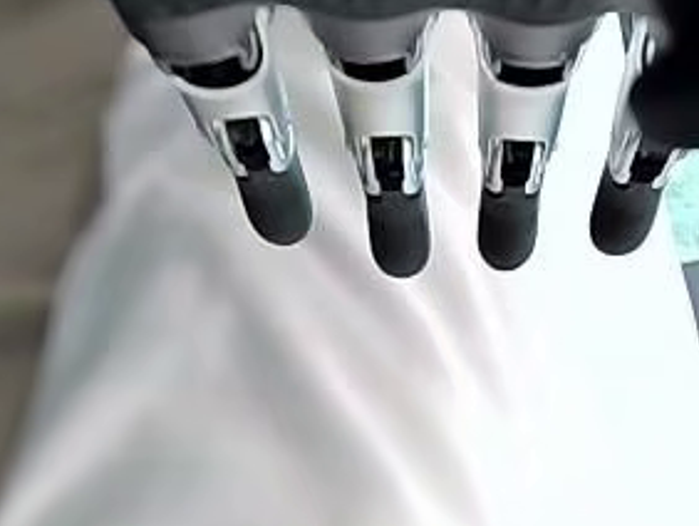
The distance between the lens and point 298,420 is 22.6 centimetres.
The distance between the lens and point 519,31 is 10.9 centimetres.
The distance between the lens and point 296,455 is 22.0 centimetres.
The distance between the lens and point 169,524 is 21.1 centimetres.
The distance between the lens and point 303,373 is 23.4 centimetres.
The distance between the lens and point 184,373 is 23.8 centimetres.
